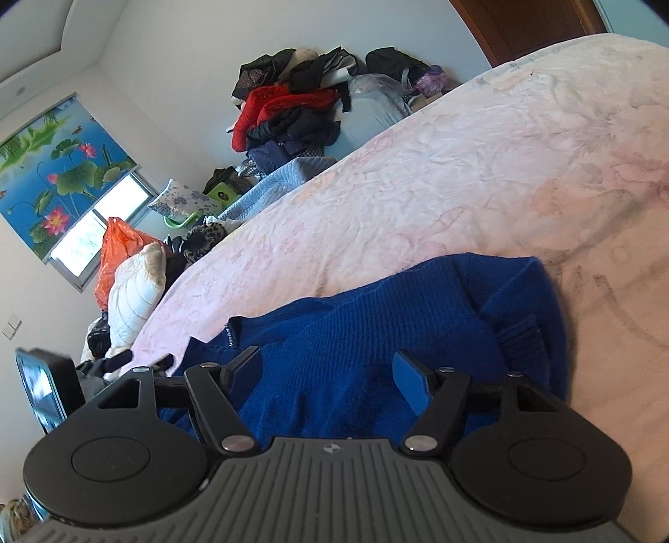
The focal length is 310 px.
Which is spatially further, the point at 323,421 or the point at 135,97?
the point at 135,97

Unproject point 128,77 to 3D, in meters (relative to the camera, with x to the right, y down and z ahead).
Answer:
(-2.031, -2.021, 2.118)

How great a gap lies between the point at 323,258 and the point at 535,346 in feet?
0.841

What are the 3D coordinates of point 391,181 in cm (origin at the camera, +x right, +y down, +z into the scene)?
(7.2, -11.9, 36.0)

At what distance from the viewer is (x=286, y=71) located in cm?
159.0

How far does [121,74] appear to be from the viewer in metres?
2.096

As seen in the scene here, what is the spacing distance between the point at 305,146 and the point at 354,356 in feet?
5.258

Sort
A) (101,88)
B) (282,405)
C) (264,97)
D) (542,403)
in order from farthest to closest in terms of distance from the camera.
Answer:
(101,88)
(264,97)
(282,405)
(542,403)

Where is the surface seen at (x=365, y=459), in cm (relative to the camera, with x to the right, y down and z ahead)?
(0.6, 3.4, 5.2)

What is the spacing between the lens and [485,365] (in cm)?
12.0

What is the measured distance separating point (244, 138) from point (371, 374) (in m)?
1.931

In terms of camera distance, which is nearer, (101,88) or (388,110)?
(388,110)

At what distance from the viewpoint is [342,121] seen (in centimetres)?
163.1

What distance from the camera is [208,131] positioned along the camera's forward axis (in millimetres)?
2471

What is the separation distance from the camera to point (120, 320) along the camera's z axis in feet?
2.669

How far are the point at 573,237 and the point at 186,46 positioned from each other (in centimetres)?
294.3

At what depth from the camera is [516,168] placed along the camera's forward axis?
8.75 inches

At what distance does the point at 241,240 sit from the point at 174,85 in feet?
8.443

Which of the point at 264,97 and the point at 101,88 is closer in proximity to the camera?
the point at 264,97

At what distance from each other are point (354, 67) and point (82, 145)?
234.3 cm

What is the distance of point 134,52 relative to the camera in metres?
1.908

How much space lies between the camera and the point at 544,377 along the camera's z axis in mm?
108

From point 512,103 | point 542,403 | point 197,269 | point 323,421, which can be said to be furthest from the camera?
point 197,269
